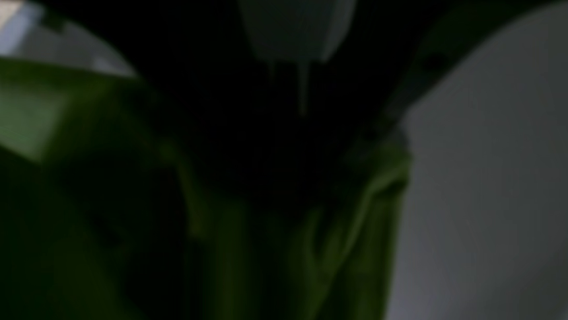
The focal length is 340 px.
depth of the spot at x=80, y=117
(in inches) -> 4.8 inches
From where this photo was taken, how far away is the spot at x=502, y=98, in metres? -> 0.104 metres
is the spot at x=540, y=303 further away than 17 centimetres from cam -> Nope
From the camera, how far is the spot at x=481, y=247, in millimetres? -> 109 millimetres
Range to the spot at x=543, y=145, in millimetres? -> 103 millimetres
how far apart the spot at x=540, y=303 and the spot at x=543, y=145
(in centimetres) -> 4.8 centimetres
